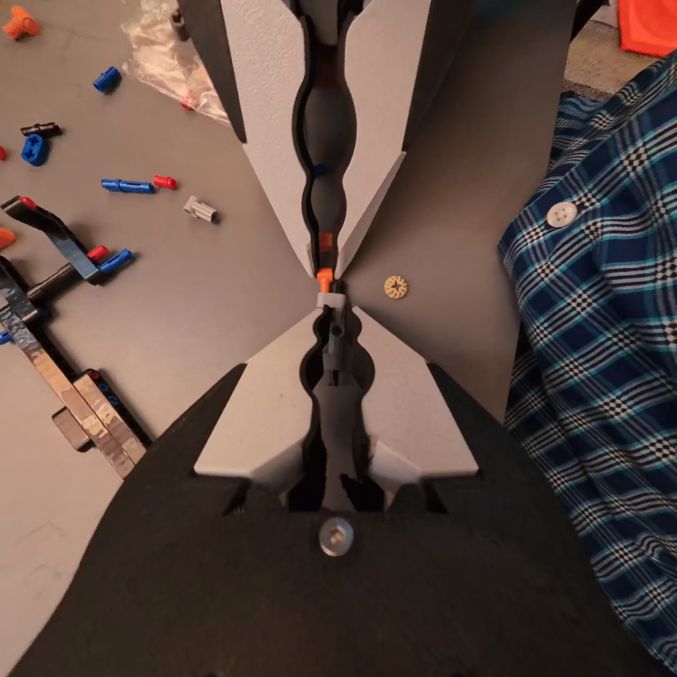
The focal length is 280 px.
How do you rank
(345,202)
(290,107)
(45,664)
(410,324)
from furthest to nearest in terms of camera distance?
(410,324), (345,202), (290,107), (45,664)

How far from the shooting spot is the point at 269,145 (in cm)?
10.8

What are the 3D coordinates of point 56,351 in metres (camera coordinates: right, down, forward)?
(-0.139, 0.007, 0.140)

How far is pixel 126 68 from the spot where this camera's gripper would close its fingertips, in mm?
181

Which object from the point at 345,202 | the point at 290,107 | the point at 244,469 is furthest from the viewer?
the point at 345,202

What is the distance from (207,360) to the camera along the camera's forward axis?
0.480 ft

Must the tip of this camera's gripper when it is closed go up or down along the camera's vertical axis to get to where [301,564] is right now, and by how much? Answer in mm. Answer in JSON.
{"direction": "down", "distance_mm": 52}

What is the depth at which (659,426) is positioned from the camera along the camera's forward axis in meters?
0.11

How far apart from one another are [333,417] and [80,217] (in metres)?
0.17

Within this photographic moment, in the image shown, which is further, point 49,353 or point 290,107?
point 49,353

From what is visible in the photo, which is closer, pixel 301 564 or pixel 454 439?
pixel 301 564

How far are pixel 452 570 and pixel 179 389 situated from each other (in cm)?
14.0

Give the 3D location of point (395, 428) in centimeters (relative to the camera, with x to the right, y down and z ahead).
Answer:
(1.5, 2.3, 7.3)

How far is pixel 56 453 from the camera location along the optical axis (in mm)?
136

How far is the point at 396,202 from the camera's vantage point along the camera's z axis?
16.5 centimetres

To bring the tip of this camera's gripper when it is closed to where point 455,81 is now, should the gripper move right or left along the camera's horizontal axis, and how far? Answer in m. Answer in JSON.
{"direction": "right", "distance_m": 0.073}

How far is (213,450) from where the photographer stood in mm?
68

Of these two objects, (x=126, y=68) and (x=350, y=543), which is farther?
(x=126, y=68)

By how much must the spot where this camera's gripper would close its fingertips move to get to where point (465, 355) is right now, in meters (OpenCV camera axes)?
(0.071, 0.025, 0.006)

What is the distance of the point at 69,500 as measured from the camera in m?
0.13

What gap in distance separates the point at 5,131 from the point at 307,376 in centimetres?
21.3

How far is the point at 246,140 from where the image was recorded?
4.24 inches

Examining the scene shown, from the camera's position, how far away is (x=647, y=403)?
11.0 cm

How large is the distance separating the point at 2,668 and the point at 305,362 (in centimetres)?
19.5

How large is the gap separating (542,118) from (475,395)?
17.9 centimetres

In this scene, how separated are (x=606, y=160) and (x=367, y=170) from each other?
0.09m

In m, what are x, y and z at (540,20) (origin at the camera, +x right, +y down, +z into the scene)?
(0.132, -0.209, 0.186)
